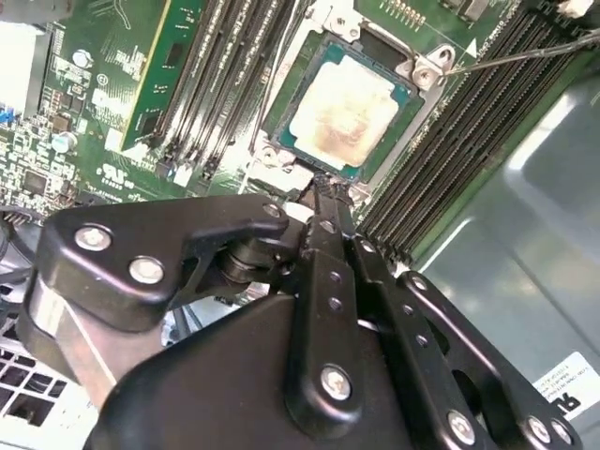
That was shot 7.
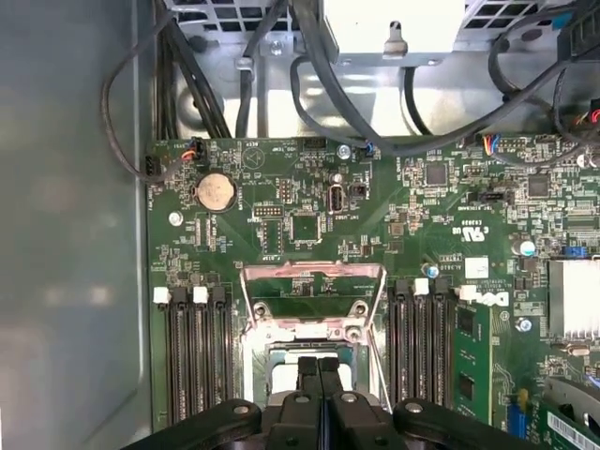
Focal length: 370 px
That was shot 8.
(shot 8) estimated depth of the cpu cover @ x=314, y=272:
208mm.
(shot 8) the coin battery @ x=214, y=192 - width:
23mm.
